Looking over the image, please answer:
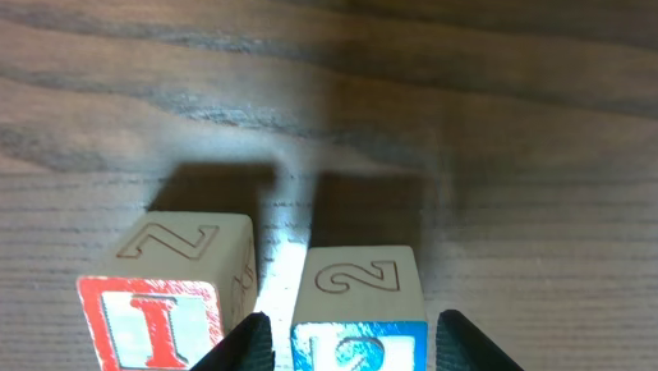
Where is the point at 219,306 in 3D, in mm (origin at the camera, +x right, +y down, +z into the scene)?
(-23, 26, 88)

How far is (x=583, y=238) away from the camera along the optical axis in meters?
0.109

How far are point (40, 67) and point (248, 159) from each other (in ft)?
0.173

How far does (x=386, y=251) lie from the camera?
0.105 metres

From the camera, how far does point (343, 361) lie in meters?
0.086

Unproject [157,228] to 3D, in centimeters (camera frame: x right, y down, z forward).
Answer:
(-4.2, 1.1, 10.4)

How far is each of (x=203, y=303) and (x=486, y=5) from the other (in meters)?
0.088

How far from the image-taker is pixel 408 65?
9.5 centimetres

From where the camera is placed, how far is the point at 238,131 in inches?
4.08

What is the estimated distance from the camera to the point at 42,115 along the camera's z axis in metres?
0.105

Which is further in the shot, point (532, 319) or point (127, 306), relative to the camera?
point (532, 319)

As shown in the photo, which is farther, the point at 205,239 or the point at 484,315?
the point at 484,315

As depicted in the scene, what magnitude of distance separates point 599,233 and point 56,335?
16.5cm

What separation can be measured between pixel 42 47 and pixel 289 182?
0.065 metres

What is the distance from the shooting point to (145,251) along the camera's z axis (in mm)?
95

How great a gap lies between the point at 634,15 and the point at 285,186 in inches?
3.51

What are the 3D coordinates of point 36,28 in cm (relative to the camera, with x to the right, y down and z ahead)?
(-6.7, -3.6, 9.7)

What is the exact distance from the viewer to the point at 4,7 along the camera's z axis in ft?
0.315

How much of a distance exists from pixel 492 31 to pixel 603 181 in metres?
0.049

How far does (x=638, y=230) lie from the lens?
0.107m

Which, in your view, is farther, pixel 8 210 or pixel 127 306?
pixel 8 210
